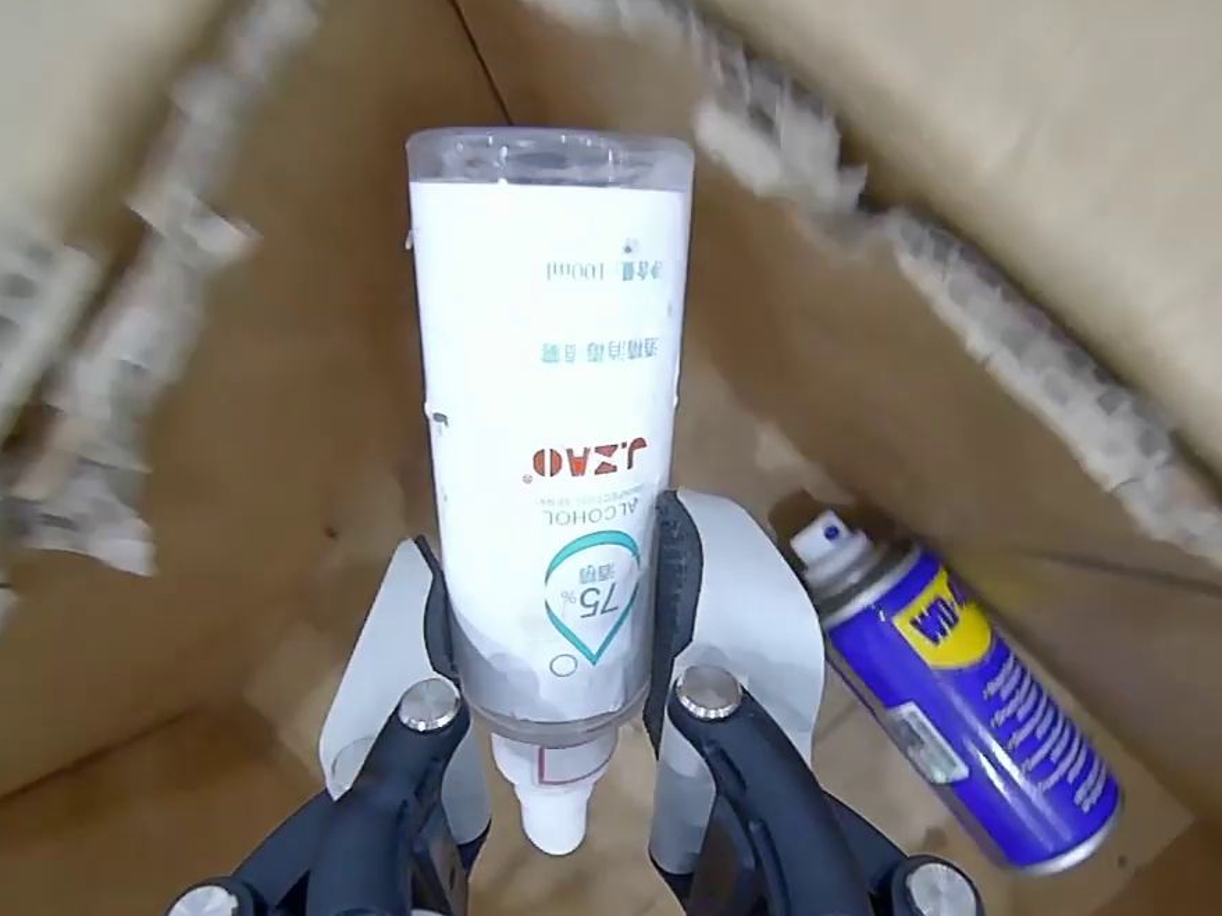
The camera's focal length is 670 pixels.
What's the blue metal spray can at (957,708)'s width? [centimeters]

4.4 cm

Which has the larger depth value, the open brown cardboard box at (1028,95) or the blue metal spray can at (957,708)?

The blue metal spray can

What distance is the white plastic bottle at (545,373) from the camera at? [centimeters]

9.0 cm

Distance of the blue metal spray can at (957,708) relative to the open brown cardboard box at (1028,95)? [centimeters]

15.7 cm

